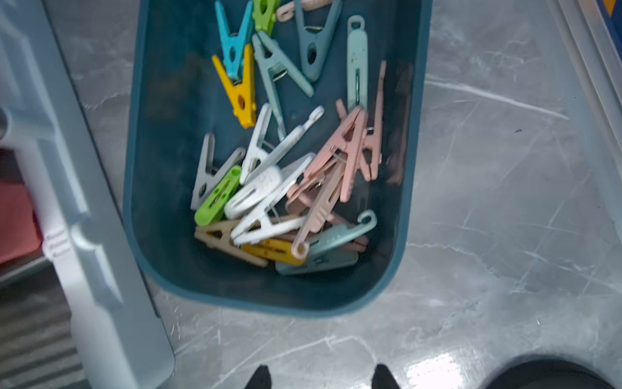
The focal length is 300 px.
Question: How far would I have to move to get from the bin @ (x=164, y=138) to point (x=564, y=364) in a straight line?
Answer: roughly 31.4 centimeters

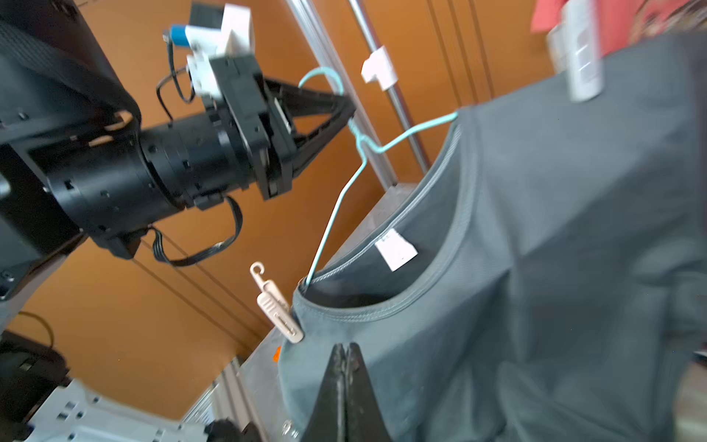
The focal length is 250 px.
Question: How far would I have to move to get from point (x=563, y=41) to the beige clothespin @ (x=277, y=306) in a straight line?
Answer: roughly 27.1 centimeters

